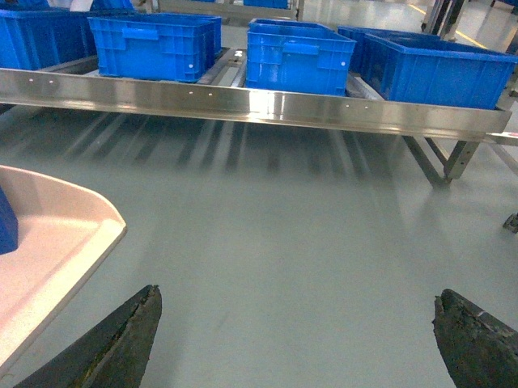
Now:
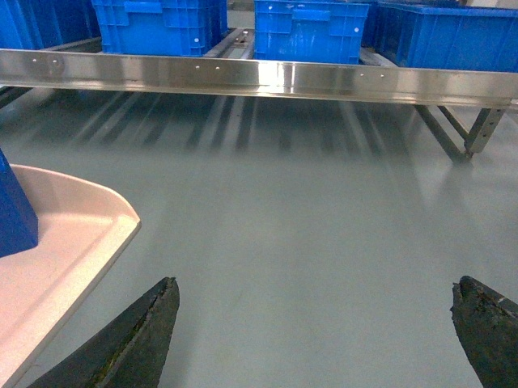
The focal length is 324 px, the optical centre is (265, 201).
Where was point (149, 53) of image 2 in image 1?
[143, 77]
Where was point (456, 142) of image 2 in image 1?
[436, 167]
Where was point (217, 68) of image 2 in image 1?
[209, 94]
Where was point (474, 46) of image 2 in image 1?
[451, 82]
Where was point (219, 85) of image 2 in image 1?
[211, 109]
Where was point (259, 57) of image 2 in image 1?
[250, 85]
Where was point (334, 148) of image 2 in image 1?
[321, 170]
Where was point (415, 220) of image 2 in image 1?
[395, 242]
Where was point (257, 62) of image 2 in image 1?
[248, 91]
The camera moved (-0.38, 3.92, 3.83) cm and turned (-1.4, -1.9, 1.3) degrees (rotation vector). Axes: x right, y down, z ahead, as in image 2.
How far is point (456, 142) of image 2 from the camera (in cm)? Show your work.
Match in image 1: (436, 167)
Lens distortion: small
Without the rotation = (436, 167) rotated by (1.4, 1.9, -1.3) degrees = (450, 154)
Disparity in y = 154 - 142 = 12 px
Pixels from centre = 154 - 201 = -47 px
Depth = (focal length · move down - pixels from centre · move ahead) / disparity = (324 · 3.92 - (-47) · 3.83) / 12 = (1270.08 - (-180.01)) / 12 = 1450.09 / 12 = 120.8 cm
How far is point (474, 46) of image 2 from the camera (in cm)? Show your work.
Match in image 1: (451, 82)
Lens distortion: small
Without the rotation = (451, 82) rotated by (1.4, 1.9, -1.3) degrees = (465, 66)
Disparity in y = 66 - 46 = 20 px
Pixels from centre = 66 - 201 = -135 px
Depth = (focal length · move down - pixels from centre · move ahead) / disparity = (324 · 3.92 - (-135) · 3.83) / 20 = (1270.08 - (-517.05)) / 20 = 1787.13 / 20 = 89.4 cm
